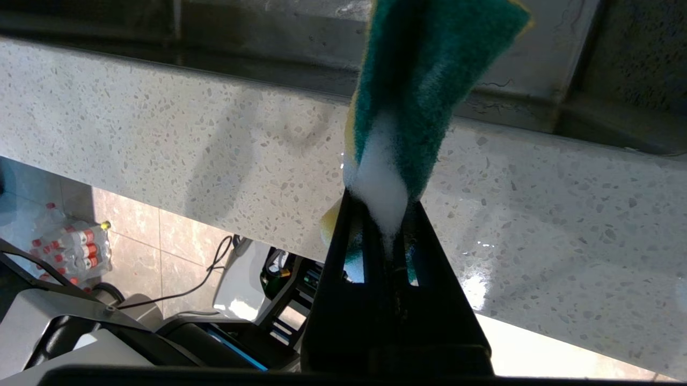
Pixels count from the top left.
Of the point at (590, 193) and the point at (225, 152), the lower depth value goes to the point at (590, 193).
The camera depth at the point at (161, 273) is 156.3 cm.
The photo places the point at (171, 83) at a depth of 22.3 cm.
